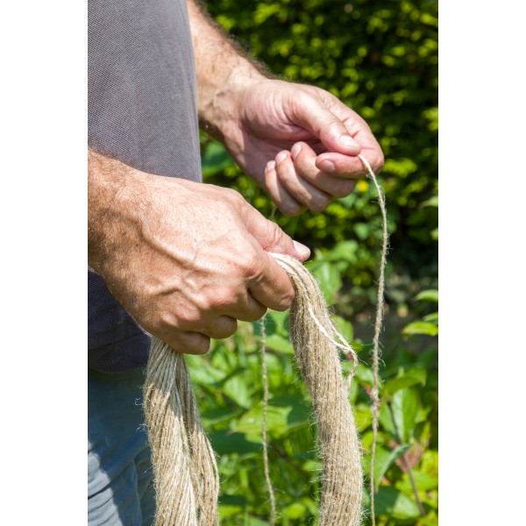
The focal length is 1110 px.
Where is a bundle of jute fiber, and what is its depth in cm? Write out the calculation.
Position in the image: (196, 451)
Opposite edges: (154, 478), (349, 349)
Span in the image = √((349 - 154)² + (478 - 349)²) = 234 px
Actual span ≈ 14.5 cm
Distance = focal length · actual span / span in the image = 1110 · 14.5 / 234 = 68.8 cm
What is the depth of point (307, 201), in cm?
82.4
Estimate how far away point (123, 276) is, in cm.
64.8
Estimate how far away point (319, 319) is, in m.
0.70
